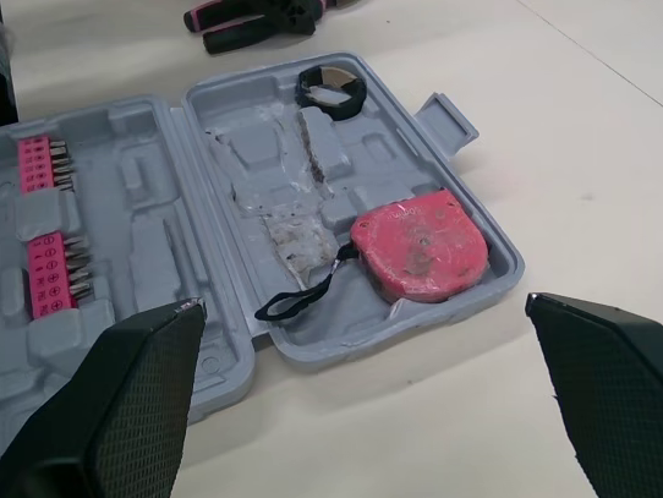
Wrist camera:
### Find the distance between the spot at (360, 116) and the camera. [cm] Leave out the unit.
30.0

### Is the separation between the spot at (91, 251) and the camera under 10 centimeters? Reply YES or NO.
NO.

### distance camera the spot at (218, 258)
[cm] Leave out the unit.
22.0

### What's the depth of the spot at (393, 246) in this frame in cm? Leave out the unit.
22.3

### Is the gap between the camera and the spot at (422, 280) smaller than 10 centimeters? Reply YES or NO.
NO.

